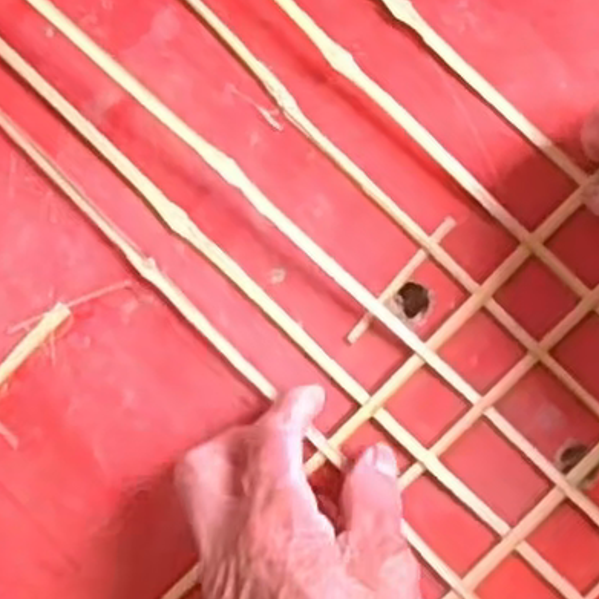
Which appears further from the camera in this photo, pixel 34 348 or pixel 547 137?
pixel 34 348

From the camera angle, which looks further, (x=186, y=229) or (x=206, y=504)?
(x=186, y=229)

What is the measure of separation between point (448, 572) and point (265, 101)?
216 millimetres

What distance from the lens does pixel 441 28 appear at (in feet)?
1.427

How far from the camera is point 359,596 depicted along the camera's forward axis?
1.221ft

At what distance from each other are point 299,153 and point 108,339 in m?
0.116

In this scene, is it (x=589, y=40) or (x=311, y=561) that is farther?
(x=589, y=40)

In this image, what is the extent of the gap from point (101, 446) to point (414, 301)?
0.493 ft

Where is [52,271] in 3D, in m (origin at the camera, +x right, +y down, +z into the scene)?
(-0.106, -0.013, 0.476)

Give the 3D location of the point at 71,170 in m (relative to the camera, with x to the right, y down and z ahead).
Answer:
(-0.097, -0.056, 0.465)

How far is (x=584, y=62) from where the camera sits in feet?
1.399

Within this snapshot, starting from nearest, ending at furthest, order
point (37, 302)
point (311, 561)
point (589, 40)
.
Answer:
point (311, 561) → point (589, 40) → point (37, 302)

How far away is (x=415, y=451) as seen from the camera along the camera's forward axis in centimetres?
44.9

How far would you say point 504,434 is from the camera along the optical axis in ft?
1.455

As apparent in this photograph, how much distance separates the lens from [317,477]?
453mm

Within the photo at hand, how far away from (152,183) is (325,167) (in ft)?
0.244

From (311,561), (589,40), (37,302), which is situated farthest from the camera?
(37,302)

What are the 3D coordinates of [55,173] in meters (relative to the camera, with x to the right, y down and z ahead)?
(-0.103, -0.054, 0.467)

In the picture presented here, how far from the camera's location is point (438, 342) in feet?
1.453

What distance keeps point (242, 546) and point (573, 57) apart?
23.6cm

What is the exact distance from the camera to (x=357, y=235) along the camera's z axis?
0.447 meters

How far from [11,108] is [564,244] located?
24.3 centimetres

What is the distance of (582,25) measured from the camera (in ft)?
1.393
